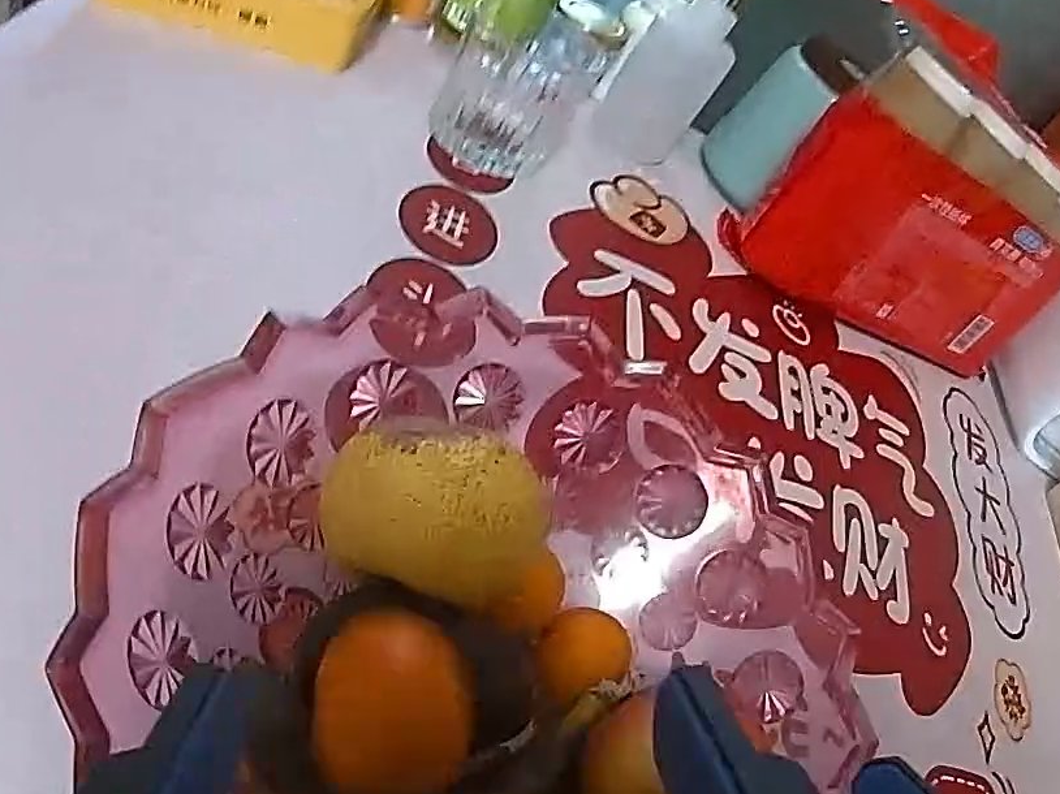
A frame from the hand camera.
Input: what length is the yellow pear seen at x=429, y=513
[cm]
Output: 7 centimeters
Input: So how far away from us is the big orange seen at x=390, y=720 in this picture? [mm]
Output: 202 millimeters
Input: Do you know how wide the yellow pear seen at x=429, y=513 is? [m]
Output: 0.05 meters
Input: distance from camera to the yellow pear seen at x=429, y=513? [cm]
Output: 23 centimeters
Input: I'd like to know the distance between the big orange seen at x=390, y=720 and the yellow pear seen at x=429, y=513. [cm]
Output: 6 centimeters
